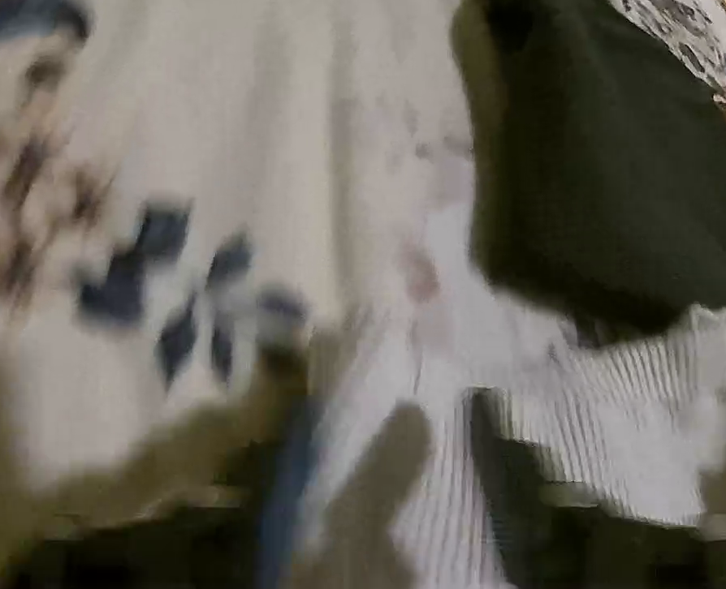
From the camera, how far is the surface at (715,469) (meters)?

0.186 m.

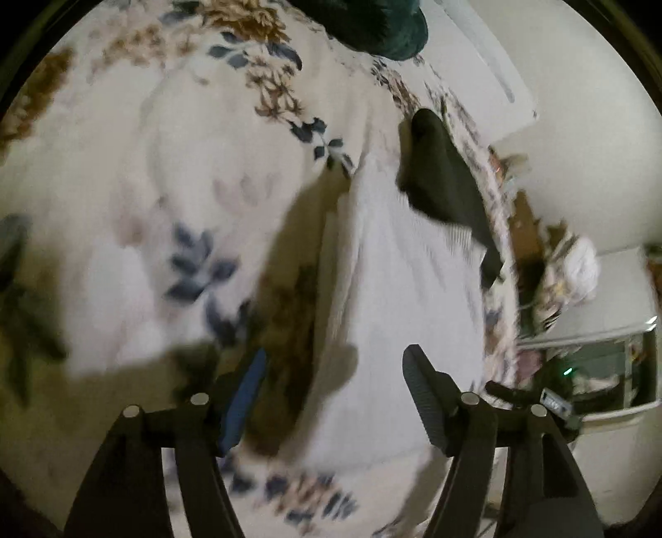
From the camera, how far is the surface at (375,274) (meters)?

0.170 m.

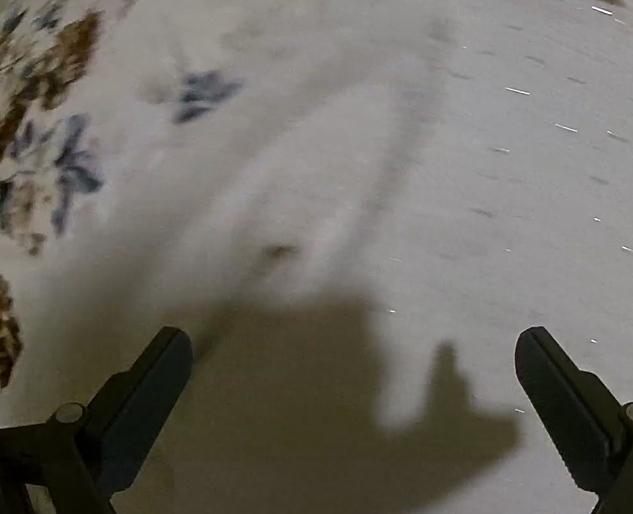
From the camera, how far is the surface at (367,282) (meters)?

0.186 m.

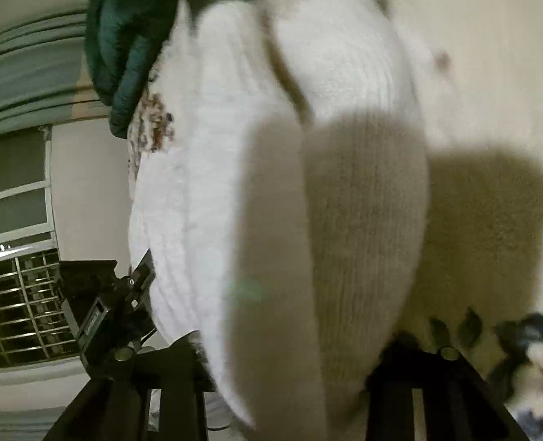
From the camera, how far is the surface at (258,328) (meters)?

0.064 m.

